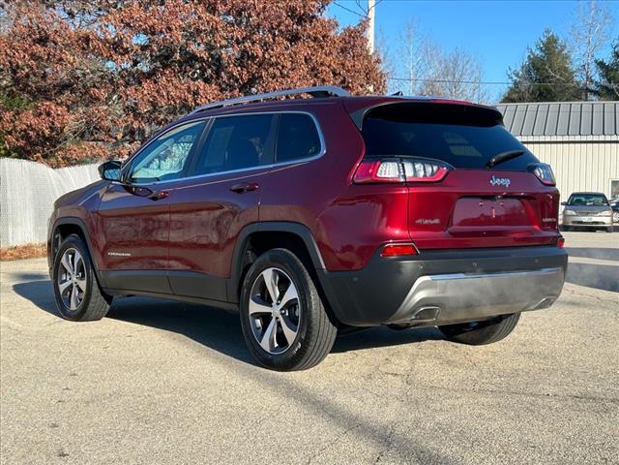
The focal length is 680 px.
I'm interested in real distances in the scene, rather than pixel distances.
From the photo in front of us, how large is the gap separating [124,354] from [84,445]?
190cm

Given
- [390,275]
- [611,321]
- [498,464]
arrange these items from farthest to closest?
[611,321] > [390,275] > [498,464]

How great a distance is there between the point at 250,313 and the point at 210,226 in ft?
2.58

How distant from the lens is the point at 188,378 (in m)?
4.91

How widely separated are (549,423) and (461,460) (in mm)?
760

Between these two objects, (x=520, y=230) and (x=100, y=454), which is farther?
(x=520, y=230)

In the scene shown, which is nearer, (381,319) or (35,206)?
(381,319)

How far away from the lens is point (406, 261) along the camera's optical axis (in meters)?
4.14

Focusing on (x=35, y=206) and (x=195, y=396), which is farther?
(x=35, y=206)

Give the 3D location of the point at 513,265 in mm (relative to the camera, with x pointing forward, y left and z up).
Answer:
(4516, -1353, -222)

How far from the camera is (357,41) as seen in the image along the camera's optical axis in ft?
61.3

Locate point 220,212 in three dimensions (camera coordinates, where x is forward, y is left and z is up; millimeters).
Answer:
(5227, 688, 153)

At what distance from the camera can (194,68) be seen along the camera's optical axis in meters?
16.5

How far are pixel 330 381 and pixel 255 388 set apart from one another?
0.52m

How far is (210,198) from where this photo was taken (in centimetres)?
531

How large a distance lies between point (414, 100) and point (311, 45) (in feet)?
42.0

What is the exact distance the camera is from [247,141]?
5336 millimetres

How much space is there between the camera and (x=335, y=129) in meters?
4.61

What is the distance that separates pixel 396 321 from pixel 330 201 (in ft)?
2.87

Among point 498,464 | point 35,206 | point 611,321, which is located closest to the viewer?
point 498,464

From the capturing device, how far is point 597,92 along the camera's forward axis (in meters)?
53.8

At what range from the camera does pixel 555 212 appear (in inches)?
197

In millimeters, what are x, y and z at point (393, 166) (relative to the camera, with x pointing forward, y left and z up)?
(4246, -523, 414)
